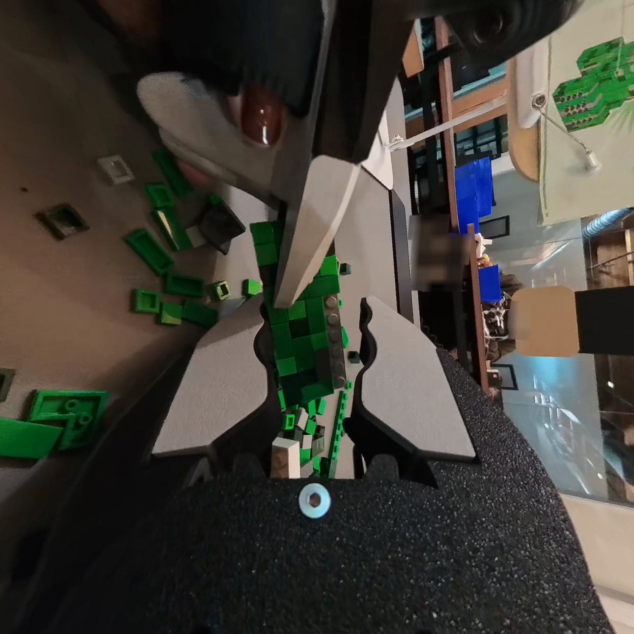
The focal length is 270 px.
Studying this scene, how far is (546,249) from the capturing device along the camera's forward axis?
3.029m

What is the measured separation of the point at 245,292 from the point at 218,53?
9.1cm

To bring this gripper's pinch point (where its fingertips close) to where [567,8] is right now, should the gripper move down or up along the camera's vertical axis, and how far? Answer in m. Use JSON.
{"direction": "up", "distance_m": 0.104}

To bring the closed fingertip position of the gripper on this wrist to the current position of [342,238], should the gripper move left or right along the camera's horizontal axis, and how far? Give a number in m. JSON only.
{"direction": "right", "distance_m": 0.024}

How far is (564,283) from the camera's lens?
116.61 inches

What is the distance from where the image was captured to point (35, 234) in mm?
73

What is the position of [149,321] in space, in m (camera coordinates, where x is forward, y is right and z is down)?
(0.097, -0.061, 0.002)

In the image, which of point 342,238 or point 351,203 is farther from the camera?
point 351,203

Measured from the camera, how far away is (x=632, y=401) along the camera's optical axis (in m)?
2.734

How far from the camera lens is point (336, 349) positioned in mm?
119

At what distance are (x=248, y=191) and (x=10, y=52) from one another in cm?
6.8

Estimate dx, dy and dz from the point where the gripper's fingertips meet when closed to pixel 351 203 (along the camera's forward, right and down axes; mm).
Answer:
(132, 35, -107)

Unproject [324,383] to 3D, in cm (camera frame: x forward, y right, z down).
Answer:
(12.1, 0.3, 3.0)

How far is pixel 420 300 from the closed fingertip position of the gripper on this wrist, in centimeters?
162.1

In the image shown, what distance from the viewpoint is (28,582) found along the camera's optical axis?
0.067m

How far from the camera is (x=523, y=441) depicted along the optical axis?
0.208 feet

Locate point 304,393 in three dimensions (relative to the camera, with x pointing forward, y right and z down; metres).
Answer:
(0.121, -0.006, 0.035)

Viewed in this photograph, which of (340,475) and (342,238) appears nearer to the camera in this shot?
(340,475)

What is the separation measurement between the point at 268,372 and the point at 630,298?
5.387 ft

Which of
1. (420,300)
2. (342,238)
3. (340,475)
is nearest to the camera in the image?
(340,475)

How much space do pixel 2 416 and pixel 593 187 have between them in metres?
0.452

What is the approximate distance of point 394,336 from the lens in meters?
0.097

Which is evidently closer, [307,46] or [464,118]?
[307,46]

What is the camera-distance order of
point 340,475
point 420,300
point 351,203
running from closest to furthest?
1. point 340,475
2. point 351,203
3. point 420,300

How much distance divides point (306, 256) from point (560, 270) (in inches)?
157.62

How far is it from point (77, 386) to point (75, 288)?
0.029m

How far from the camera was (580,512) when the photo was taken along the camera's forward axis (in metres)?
2.885
